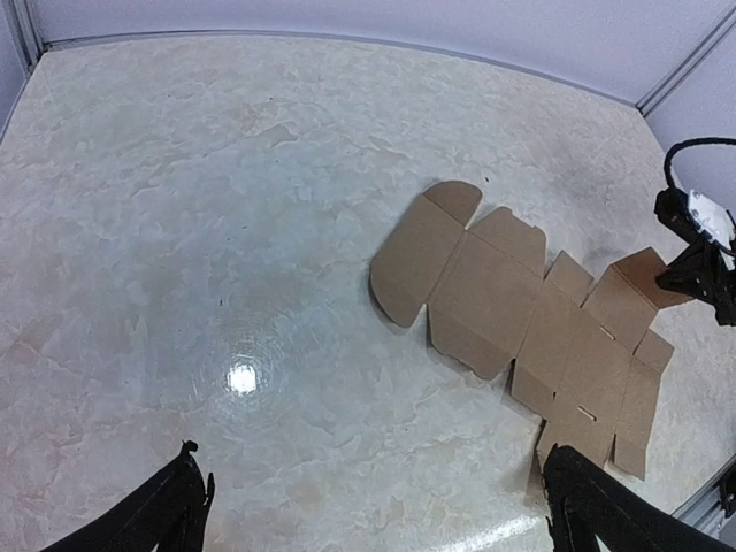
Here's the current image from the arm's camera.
sideways move to the cardboard seen at (591, 361): 24.1 cm right.
end effector to the cardboard seen at (591, 361) axial: 24.5 cm.
